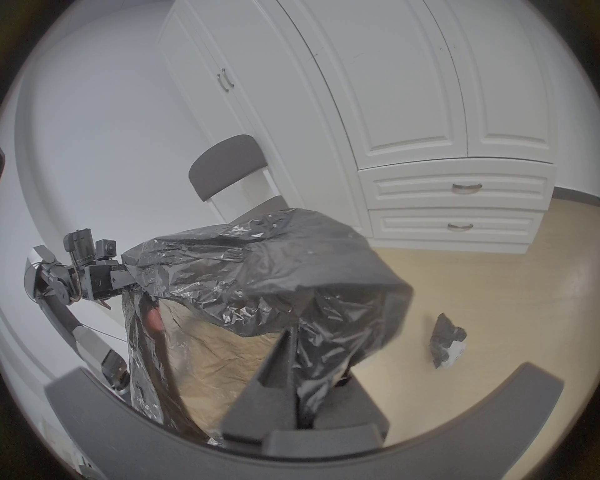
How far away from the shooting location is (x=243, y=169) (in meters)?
0.72

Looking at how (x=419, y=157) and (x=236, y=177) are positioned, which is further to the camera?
(x=236, y=177)

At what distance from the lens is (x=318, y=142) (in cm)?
58.1

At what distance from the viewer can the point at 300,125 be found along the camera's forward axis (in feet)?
1.84

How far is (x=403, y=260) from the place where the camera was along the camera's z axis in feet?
2.30

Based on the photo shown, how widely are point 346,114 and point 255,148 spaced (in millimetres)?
435

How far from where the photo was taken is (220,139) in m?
0.80

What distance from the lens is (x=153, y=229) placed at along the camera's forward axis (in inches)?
31.45

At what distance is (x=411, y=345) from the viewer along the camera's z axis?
0.43 metres

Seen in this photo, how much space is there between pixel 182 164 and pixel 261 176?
2.023 ft

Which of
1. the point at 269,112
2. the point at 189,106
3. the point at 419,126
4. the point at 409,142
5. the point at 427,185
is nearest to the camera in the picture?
the point at 419,126

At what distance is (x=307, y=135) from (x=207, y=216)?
901mm

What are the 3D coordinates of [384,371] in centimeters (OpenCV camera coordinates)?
(28.3, 43.8, 41.2)

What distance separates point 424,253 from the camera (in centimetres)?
66.8

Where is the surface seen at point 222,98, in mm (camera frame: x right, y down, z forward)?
(-380, -695, 587)

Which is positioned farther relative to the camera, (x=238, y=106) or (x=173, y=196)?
(x=173, y=196)

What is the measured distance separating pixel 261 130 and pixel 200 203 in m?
0.70

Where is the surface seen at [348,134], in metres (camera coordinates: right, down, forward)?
(0.175, -0.378, 0.504)

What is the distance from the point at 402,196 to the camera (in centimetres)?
55.5

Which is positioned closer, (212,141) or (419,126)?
(419,126)

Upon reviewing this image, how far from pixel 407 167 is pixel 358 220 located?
34.6 cm

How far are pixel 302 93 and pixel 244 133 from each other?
0.38 m

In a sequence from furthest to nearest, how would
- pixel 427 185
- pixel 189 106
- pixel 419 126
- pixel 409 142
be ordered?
pixel 189 106
pixel 427 185
pixel 409 142
pixel 419 126
